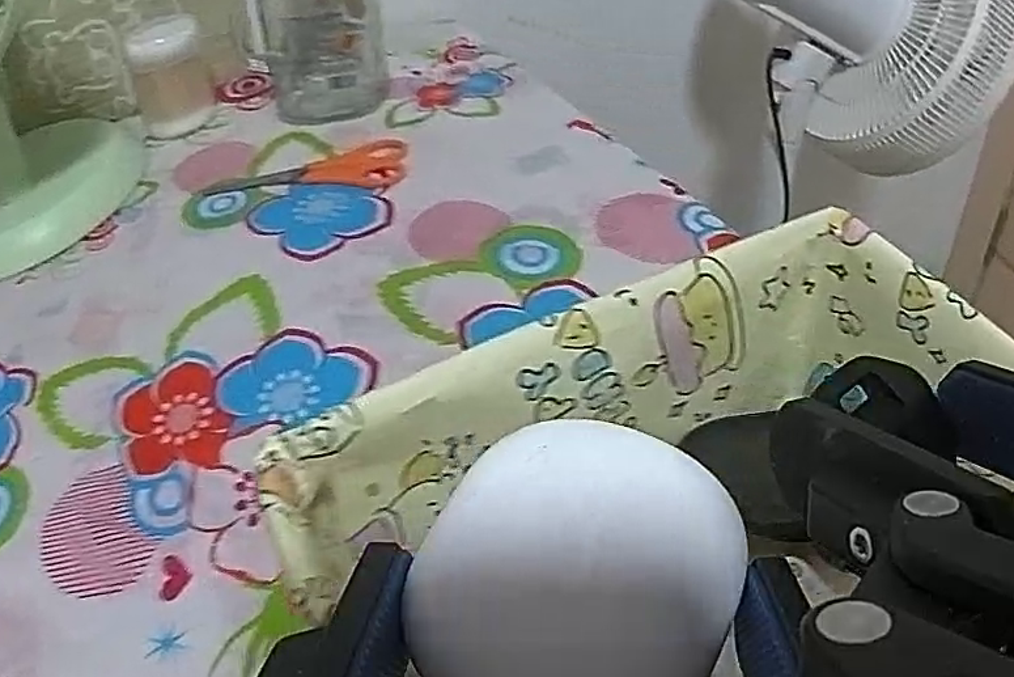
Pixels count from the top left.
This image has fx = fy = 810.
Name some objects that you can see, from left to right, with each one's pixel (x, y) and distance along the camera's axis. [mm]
1. small white lidded jar: [165, 58], 464 mm
2. orange scissors: [374, 165], 456 mm

